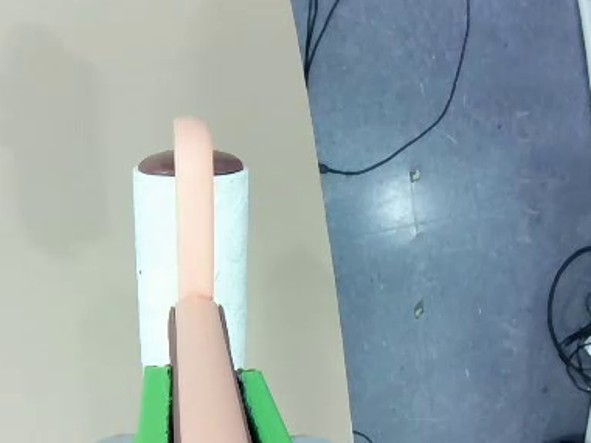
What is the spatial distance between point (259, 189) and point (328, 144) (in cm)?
92.0

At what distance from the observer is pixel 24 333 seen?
13.90 inches

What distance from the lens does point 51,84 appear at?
32.1 cm

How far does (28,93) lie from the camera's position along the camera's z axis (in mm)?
319

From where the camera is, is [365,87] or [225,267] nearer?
[225,267]

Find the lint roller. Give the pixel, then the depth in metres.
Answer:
(193, 262), 0.168 metres

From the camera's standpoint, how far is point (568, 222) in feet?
4.58

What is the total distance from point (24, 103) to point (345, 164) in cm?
99.5

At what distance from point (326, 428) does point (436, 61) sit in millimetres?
1043

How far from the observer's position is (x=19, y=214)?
1.100 feet

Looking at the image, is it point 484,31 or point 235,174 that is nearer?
point 235,174

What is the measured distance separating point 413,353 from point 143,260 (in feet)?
4.30

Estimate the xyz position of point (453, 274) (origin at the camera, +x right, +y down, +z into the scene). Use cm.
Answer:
(40.0, 13.0, 137.4)

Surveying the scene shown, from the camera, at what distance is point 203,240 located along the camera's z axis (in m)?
0.17

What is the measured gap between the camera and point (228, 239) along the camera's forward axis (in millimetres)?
187

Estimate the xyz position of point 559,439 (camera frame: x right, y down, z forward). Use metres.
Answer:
(0.863, 0.673, 1.570)

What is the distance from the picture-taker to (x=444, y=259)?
136.0 cm

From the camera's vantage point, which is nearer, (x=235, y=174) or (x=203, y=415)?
(x=203, y=415)
